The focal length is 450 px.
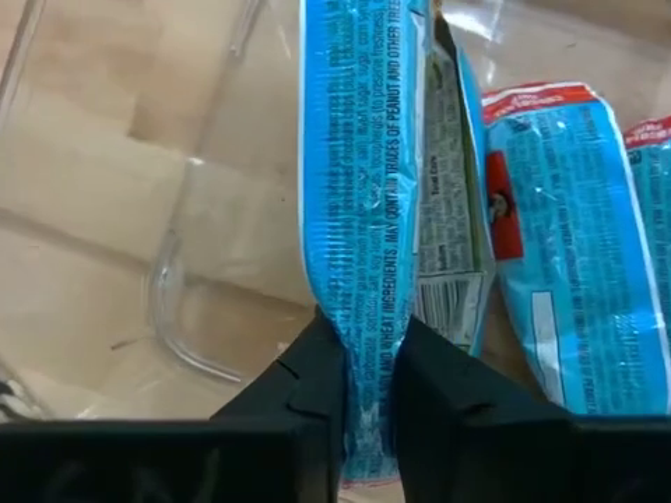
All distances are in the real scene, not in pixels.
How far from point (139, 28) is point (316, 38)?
0.104 meters

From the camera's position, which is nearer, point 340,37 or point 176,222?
point 340,37

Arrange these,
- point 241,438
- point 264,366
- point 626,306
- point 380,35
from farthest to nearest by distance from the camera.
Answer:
point 264,366, point 626,306, point 380,35, point 241,438

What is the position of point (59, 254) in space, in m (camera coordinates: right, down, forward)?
(-0.098, 0.001, 0.158)

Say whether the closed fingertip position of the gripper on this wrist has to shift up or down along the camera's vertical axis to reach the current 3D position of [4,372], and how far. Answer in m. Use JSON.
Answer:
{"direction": "down", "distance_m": 0.024}

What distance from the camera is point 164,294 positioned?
0.158 m

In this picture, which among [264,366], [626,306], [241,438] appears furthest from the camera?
[264,366]

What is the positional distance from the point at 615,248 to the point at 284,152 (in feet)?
0.335

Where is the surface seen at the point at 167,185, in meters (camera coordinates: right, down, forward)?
(-0.058, -0.023, 0.156)

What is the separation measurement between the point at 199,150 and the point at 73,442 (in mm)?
135

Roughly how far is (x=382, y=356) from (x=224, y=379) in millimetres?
89

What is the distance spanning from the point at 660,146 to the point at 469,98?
53 mm

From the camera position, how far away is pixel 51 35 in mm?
158

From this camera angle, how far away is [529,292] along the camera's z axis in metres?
0.120

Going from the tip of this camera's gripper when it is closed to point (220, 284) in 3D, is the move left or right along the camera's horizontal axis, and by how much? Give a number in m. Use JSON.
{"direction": "left", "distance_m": 0.049}

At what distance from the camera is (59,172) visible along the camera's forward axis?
0.519 feet

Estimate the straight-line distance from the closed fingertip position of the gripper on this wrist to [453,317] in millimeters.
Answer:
27

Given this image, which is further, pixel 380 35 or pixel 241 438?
pixel 380 35

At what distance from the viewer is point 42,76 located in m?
0.158

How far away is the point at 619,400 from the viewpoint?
11.1 centimetres

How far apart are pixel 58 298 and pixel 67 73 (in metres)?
0.080

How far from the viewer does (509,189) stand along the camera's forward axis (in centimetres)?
12.1

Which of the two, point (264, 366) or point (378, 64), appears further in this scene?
point (264, 366)

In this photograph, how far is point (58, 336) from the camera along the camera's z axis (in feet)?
0.519

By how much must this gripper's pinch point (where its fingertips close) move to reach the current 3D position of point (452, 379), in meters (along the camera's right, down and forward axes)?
(0.008, 0.001, -0.041)

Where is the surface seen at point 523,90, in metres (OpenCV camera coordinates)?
(0.053, -0.046, 0.129)

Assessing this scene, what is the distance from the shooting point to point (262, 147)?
0.155 metres
